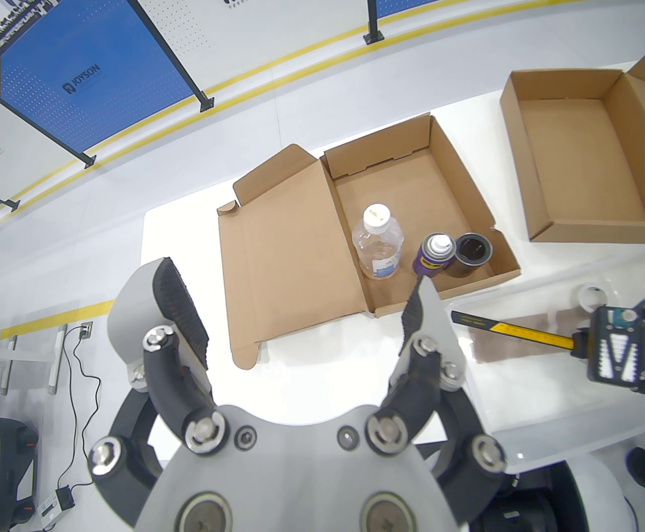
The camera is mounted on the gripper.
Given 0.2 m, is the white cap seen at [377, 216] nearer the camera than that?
no
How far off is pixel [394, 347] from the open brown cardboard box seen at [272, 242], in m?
0.293 m
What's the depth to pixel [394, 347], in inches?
15.7 in
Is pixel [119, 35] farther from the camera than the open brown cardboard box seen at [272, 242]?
yes
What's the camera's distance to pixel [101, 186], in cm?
217.6 cm
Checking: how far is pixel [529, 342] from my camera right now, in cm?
34.3 cm
